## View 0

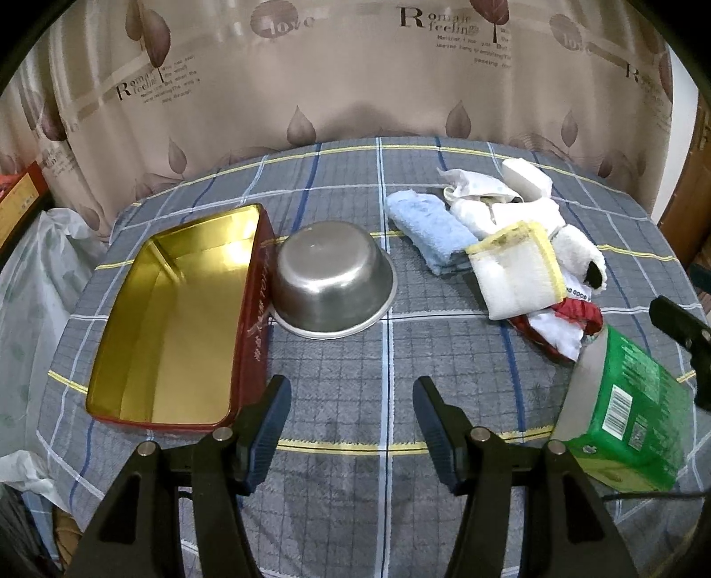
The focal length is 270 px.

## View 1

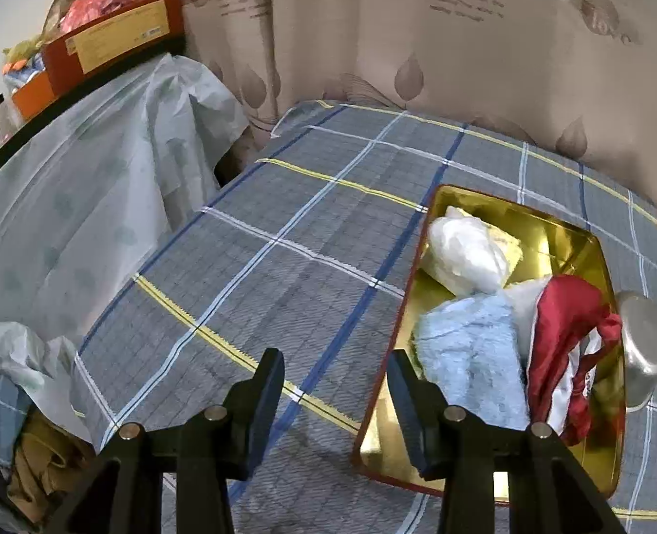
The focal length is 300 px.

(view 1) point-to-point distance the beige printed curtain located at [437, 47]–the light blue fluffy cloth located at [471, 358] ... 44.3 centimetres
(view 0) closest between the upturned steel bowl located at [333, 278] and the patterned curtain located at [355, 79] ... the upturned steel bowl
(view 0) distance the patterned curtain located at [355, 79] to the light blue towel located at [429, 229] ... 31.6 centimetres
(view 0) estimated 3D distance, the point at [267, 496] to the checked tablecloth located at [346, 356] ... 12.6 centimetres
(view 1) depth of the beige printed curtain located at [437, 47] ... 34.6 centimetres
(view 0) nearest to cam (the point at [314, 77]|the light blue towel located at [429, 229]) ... the light blue towel located at [429, 229]
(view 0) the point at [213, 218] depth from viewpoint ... 27.9 centimetres
